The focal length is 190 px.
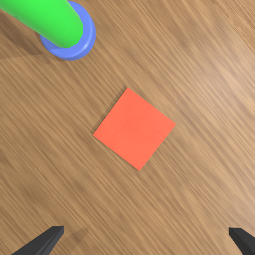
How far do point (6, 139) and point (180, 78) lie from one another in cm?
33.0

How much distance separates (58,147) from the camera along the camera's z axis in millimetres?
355

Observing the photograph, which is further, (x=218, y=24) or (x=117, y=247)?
(x=117, y=247)

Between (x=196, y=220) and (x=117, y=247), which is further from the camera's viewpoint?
(x=117, y=247)

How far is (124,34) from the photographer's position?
0.324 meters

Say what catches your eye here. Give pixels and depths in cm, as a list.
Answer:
- tile (134, 129): 32.7 cm

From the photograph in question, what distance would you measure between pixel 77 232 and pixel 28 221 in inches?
3.74

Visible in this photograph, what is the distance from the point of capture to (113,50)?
328 mm

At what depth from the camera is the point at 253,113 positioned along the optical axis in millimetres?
304

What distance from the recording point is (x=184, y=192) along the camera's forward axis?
0.329m

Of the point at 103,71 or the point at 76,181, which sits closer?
the point at 103,71

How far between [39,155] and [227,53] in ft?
1.208

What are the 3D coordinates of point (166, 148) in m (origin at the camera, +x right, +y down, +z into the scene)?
(0.068, 0.036, 0.328)

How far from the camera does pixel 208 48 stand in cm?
30.6

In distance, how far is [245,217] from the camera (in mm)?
318

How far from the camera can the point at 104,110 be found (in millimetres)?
338

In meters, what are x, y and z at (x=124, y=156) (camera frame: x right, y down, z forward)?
(-0.005, 0.051, 0.333)

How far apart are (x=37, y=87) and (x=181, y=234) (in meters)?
0.363
